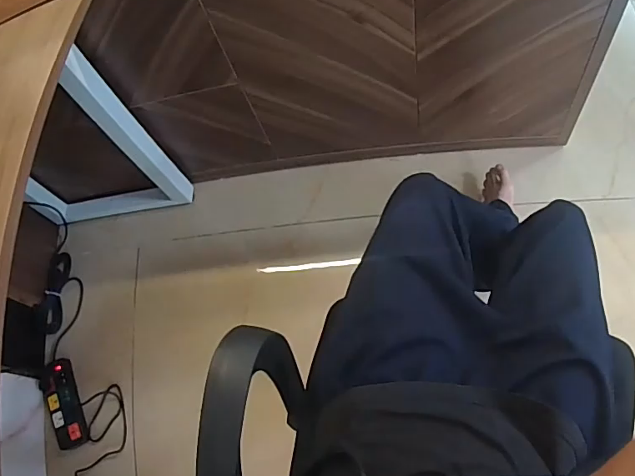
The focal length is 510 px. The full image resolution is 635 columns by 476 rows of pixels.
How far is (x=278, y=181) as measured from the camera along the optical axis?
4.700ft

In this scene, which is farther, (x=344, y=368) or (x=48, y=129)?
(x=48, y=129)

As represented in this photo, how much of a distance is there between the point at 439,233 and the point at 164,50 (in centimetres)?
66.7

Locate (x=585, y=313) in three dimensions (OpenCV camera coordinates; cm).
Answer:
(32.3, 8.9, 55.5)

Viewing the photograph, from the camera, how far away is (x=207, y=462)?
497 mm

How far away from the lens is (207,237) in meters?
1.400

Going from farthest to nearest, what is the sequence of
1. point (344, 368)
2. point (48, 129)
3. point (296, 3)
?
point (48, 129)
point (296, 3)
point (344, 368)

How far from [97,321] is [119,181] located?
1.284 feet

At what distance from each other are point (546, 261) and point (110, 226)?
1.282 m

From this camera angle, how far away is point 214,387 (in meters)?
0.524

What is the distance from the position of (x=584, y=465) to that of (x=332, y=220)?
932 millimetres

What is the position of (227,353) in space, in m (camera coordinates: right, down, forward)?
(-0.101, 0.123, 0.545)

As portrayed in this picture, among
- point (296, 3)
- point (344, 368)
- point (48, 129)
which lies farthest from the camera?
point (48, 129)

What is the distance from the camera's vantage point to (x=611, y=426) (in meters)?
0.508

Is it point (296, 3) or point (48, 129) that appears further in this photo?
point (48, 129)

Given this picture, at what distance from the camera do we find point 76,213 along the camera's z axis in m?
1.491

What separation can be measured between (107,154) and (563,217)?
3.839 ft

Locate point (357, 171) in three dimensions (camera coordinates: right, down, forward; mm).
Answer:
(104, -177, 1365)

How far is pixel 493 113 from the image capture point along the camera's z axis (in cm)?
114.2

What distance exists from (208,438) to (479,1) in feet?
2.687

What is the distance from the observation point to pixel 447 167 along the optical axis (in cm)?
131.7

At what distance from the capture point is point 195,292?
132.0 cm
